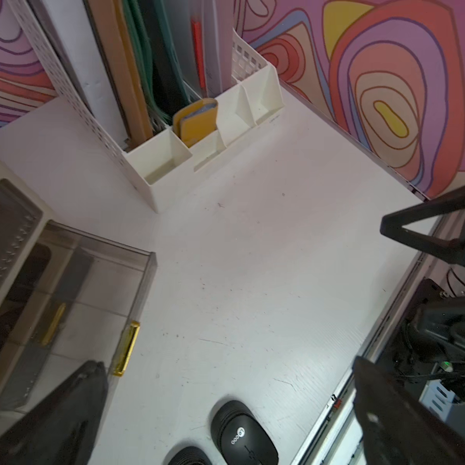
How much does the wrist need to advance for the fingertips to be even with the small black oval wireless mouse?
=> 12.0 cm
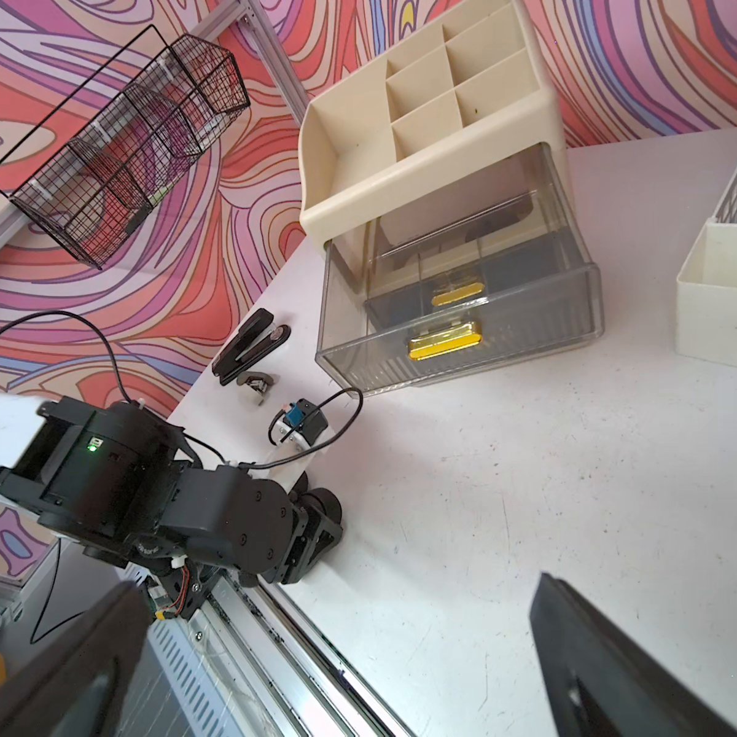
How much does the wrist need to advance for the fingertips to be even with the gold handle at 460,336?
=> 19.2 cm
